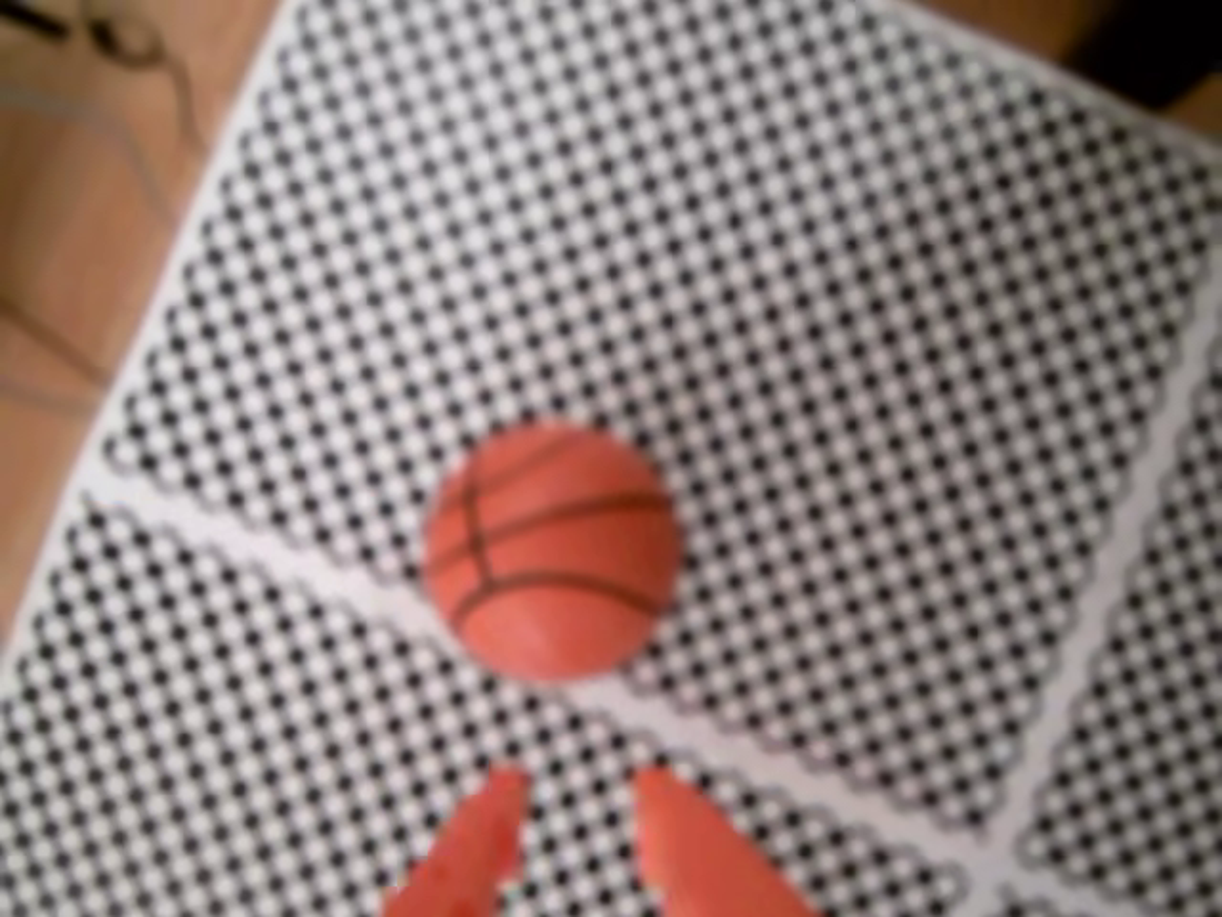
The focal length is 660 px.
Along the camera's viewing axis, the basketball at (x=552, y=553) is 4.9 inches out.
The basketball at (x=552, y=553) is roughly 2.0 inches across.
